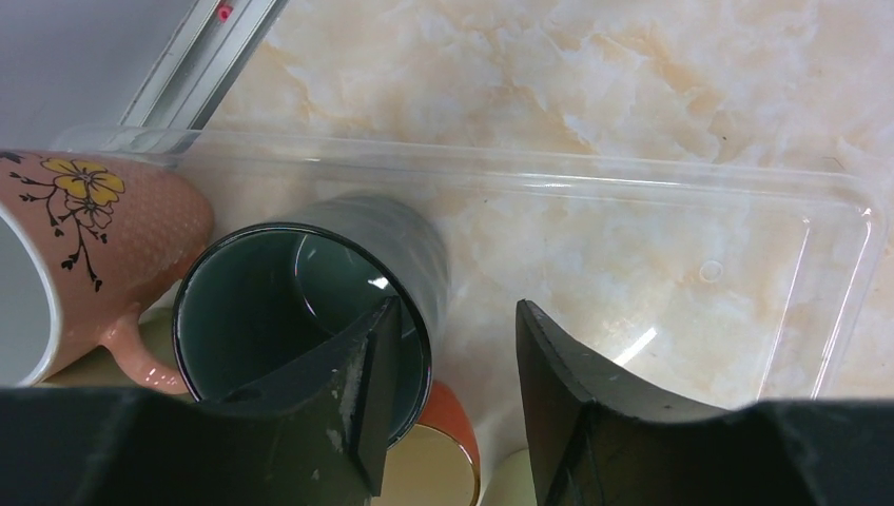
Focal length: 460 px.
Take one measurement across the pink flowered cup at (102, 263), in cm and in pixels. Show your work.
Actual size ≈ 7.2 cm
Edges: (99, 345), (107, 158)
Size in pixels = √((107 − 99)² + (345 − 158)²) = 187 px
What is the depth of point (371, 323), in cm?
11.8
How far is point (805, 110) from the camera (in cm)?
19.4
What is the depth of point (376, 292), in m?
0.232
